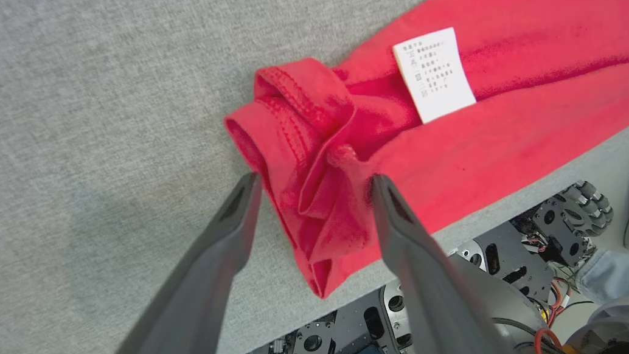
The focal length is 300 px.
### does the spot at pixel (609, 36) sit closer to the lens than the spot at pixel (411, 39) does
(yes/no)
No.

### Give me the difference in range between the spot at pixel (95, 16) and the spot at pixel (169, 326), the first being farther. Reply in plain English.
The depth gap between the spot at pixel (169, 326) and the farther spot at pixel (95, 16) is 4.1 centimetres.

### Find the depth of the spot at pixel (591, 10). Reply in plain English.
The spot at pixel (591, 10) has a depth from the camera of 16.0 centimetres.

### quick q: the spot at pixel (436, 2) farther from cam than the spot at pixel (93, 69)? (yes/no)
Yes.

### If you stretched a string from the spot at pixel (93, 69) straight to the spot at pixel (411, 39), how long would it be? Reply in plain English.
The spot at pixel (93, 69) and the spot at pixel (411, 39) sit about 12.7 centimetres from each other.

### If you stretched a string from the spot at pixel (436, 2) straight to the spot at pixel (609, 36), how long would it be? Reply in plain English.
As the crow flies, the spot at pixel (436, 2) to the spot at pixel (609, 36) is 12.4 centimetres.

